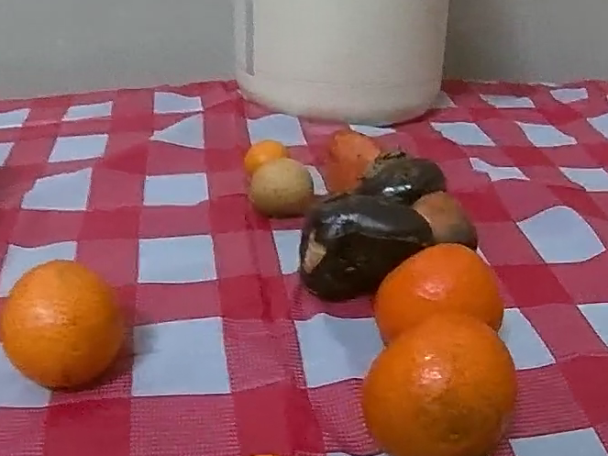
**Is the lone orange at pixel <61, 323> narrower than 90 millimeters or not? Write 1 for yes and 0 for no.**
1

**in this photo, which way does the big orange at pixel <439, 390> have to slide to end up at the lone orange at pixel <61, 323>: right or left?**
Left.

